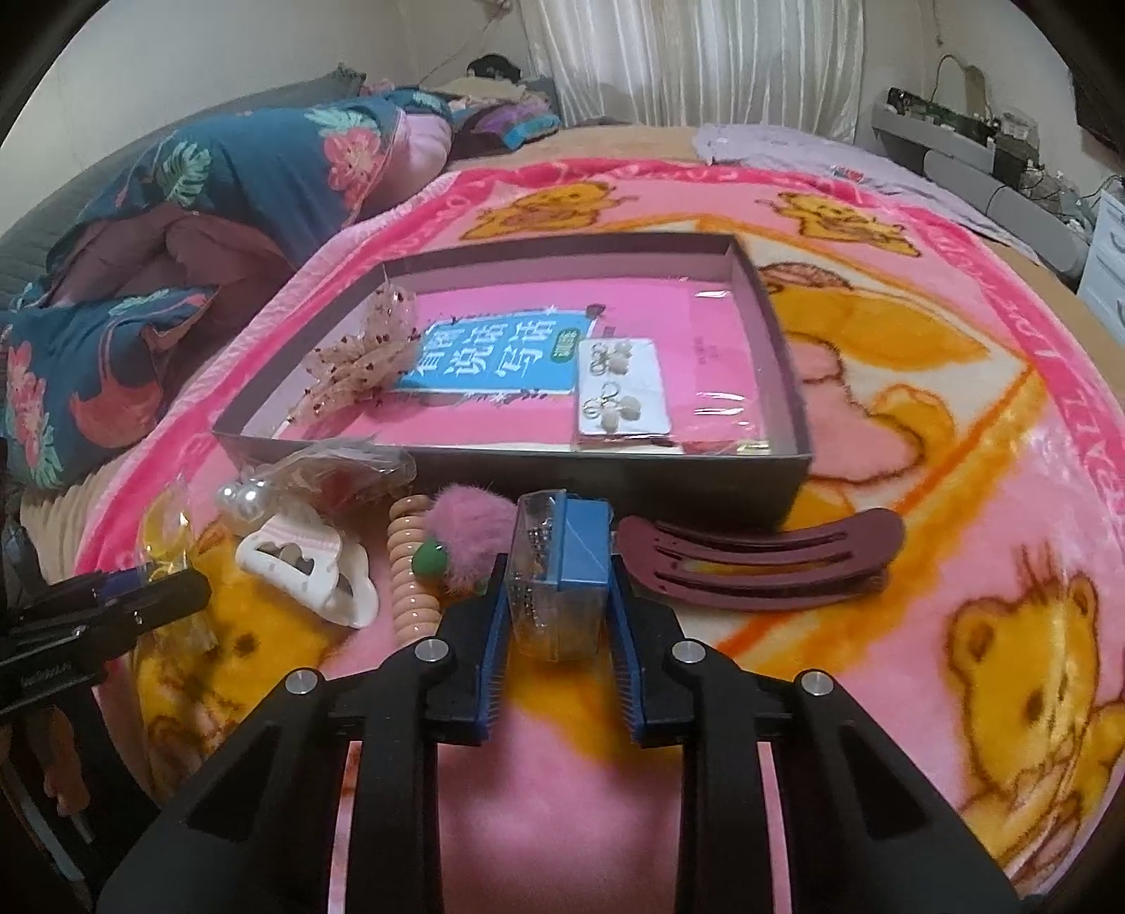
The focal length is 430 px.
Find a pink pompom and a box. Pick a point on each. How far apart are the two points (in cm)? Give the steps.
Pink pompom: at (470, 522), depth ≈ 13.6 cm
Box: at (732, 465), depth ≈ 12.8 cm
Difference across the image ≈ 8.5 cm
Depth difference = 13.6 - 12.8 = 0.8 cm
Total distance = √(difference across the image² + depth difference²) = √(8.5² + 0.8²) = 8.5 cm
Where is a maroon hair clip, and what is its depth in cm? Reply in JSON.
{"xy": [830, 563], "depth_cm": 12.7}
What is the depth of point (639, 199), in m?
0.46
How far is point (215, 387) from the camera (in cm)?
33.2
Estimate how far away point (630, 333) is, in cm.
24.9
